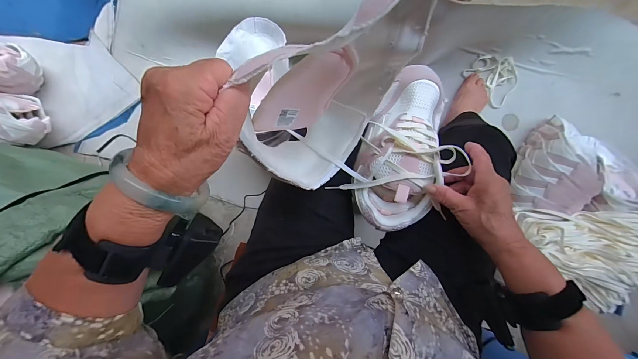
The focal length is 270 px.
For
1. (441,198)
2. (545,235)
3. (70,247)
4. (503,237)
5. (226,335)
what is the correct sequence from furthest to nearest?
(545,235)
(441,198)
(503,237)
(226,335)
(70,247)

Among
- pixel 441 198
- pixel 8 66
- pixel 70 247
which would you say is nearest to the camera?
pixel 70 247

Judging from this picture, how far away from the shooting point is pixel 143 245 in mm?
192

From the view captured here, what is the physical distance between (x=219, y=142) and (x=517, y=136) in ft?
2.870

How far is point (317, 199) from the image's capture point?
38.9cm

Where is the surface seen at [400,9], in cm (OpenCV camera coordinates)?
(6.3, -13.0, 20.9)

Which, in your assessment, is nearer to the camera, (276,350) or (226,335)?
(276,350)

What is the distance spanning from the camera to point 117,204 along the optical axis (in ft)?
0.584

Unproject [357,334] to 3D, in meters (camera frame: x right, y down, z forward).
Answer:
(0.031, 0.122, 0.215)

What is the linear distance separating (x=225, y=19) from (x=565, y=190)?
0.903 m

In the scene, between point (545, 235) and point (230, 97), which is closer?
point (230, 97)

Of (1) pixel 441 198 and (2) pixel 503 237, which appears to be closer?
(2) pixel 503 237

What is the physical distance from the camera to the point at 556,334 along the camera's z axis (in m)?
0.270

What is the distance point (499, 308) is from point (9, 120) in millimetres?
1127

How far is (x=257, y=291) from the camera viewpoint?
34.8 centimetres

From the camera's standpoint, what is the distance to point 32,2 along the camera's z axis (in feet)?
2.729

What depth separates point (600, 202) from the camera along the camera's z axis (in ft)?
2.107

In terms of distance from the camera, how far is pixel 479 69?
0.785m

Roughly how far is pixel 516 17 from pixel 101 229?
86.9cm

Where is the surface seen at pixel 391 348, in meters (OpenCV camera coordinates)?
(0.057, 0.132, 0.213)

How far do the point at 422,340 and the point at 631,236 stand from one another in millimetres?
678

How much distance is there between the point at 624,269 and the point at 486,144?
0.476 metres

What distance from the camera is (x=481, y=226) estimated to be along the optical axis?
31.0cm
